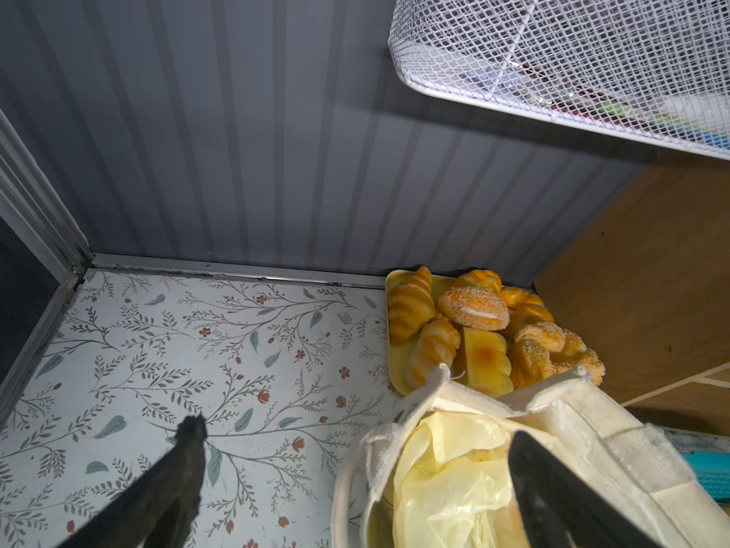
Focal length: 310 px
**I need to know: is the yellow tray @ (395, 361) over 700 millimeters from the camera? Return JSON.**
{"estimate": false}

**Depth estimate for the spot at pixel (682, 156), please. Use mm. Return JSON.**
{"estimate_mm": 418}

**What's the camera's distance to the spot at pixel (237, 407) (mm)? Return JSON.**
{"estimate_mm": 397}

**Give me the depth of the spot at pixel (670, 284). Use mm. Return JSON.**
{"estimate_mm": 405}

